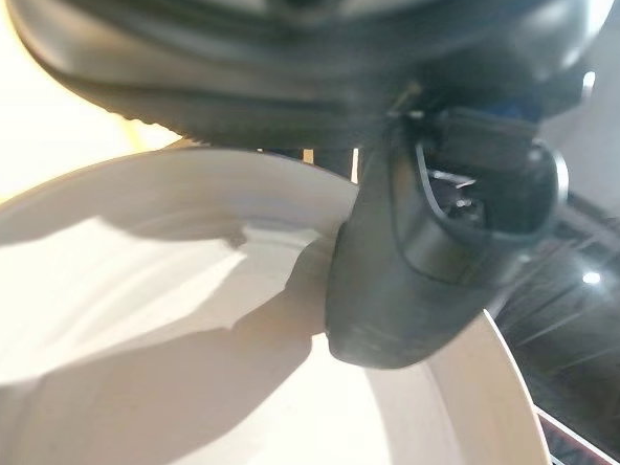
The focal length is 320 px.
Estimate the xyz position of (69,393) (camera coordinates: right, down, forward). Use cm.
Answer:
(-6.7, 4.5, 9.1)

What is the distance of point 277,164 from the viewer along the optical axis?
0.097 meters

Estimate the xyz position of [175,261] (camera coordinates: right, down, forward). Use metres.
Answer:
(-0.042, 0.009, 0.102)

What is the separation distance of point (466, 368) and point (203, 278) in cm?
9.5

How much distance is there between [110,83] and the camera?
6.4 cm

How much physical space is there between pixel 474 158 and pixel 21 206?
101 millimetres

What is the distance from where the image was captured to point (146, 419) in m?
0.091

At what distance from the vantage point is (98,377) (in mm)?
93

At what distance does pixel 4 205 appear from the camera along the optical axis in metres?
0.079

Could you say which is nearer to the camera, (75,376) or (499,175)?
(499,175)

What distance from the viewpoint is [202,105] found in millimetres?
67

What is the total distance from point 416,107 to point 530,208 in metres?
0.028

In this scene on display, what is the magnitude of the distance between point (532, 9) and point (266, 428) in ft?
0.367

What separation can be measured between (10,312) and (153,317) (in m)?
0.033

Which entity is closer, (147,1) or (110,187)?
(147,1)

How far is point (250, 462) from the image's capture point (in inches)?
3.43

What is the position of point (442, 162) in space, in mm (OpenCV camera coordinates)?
(25, -13, 61)

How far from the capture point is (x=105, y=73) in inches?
2.44

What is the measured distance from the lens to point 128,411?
92 mm

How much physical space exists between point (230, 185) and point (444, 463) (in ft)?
0.380
